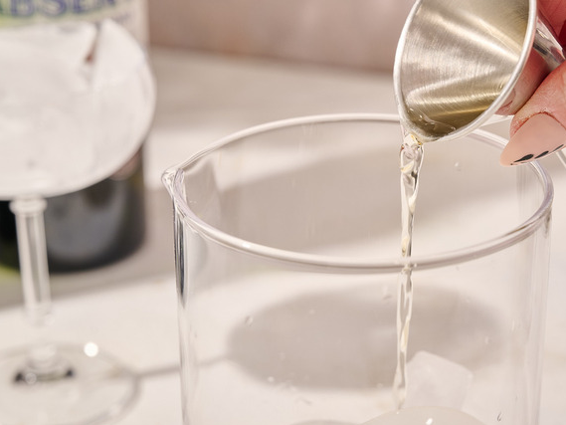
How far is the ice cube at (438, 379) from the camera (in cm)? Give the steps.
Endpoints: (406, 378), (473, 378)
Physical size ≈ 2.3 cm
Size in the image = 473 - 406 = 67 px
Focal length ≈ 920 px
Distance = focal length × physical size / size in the image = 920 × 2.3 / 67 = 31.6 cm
